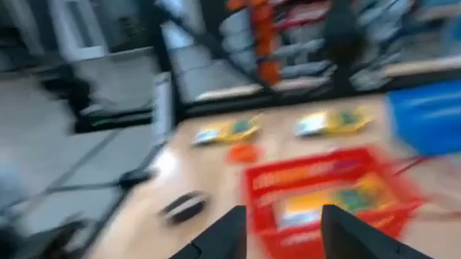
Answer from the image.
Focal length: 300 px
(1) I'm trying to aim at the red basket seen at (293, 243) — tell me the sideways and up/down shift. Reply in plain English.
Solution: The sideways and vertical offset from the gripper's axis to the red basket is 23 millimetres right and 100 millimetres down.
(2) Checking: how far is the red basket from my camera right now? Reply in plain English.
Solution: The red basket appears at a camera distance of 261 millimetres.
